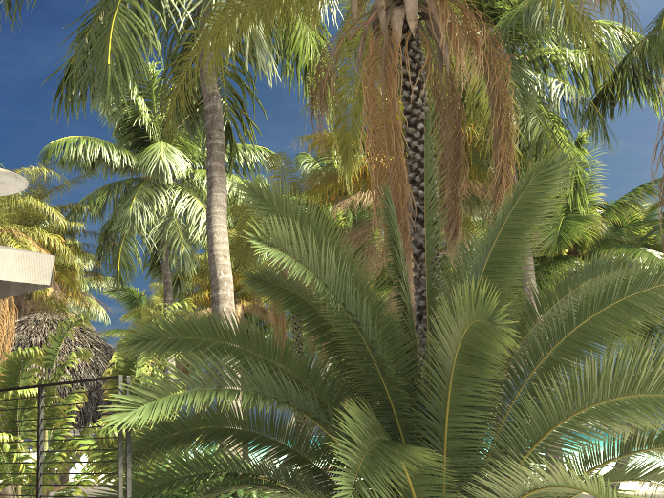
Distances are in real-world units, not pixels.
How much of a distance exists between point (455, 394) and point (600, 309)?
47.8 inches

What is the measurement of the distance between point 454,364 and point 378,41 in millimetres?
5435

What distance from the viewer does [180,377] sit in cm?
527

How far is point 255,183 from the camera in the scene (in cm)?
653

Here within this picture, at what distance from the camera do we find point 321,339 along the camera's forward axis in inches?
283

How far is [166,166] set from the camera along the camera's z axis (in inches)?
1066

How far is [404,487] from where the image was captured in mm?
5637

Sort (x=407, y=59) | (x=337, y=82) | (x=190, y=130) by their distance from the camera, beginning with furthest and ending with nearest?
(x=190, y=130)
(x=337, y=82)
(x=407, y=59)

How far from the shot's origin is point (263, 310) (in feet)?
117

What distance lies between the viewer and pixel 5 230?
21.8 m

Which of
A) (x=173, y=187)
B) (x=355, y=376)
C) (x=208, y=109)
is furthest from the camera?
(x=173, y=187)

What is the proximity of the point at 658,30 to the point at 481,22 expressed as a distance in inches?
383

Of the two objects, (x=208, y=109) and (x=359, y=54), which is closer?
(x=359, y=54)

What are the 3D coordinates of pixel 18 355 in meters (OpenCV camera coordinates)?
(-5.06, 1.71, 13.57)

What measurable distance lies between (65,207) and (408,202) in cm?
1526

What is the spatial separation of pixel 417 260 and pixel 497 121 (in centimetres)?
165

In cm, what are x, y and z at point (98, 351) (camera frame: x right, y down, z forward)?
(-696, 305, 2514)

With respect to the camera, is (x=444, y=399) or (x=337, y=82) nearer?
(x=444, y=399)

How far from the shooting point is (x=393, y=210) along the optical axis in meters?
7.53

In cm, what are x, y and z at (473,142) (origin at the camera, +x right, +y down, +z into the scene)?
(345, -259, 2079)

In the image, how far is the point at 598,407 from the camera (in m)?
5.32

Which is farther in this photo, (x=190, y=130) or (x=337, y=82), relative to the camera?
(x=190, y=130)

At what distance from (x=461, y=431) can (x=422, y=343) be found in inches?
106
